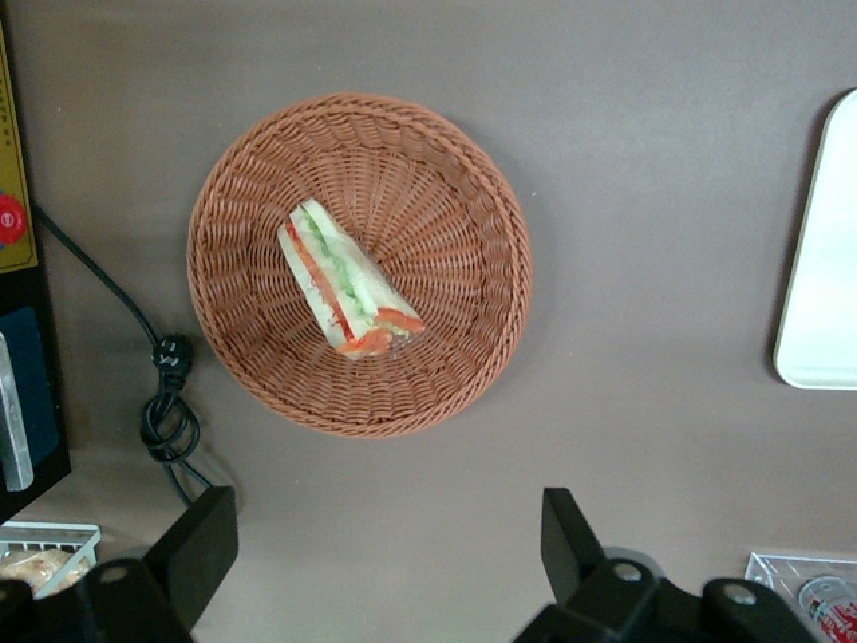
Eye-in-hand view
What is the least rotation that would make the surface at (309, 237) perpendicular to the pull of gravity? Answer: 42°
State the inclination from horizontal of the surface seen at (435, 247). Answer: 1°
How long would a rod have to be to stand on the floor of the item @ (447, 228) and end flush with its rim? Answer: 44 mm
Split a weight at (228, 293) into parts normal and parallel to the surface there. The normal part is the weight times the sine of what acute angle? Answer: 32°
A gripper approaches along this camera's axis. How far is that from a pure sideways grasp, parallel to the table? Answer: 74°
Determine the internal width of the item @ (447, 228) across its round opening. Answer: 274 mm
